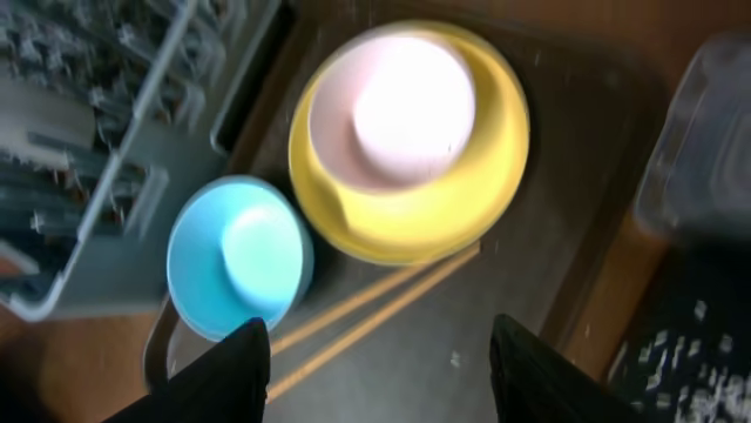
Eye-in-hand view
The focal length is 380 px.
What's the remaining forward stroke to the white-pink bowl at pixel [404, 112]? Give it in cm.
24.1 cm
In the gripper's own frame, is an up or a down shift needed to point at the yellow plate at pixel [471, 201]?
down
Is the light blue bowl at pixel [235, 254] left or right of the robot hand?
left
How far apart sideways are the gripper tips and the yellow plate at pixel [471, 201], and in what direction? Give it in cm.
right: 7.2 cm
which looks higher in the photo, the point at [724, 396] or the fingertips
the fingertips
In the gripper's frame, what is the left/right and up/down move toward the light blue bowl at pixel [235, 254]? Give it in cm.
left: 12.3 cm / down: 10.5 cm
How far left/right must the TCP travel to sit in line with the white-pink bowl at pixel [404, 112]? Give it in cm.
right: 2.4 cm
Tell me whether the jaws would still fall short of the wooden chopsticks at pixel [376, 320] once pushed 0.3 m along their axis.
no
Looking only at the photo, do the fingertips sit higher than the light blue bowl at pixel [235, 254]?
no
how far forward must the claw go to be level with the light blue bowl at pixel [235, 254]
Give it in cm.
21.7 cm
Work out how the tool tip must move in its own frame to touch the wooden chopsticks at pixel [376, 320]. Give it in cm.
right: 0.2 cm / down: 13.0 cm / forward: 16.2 cm
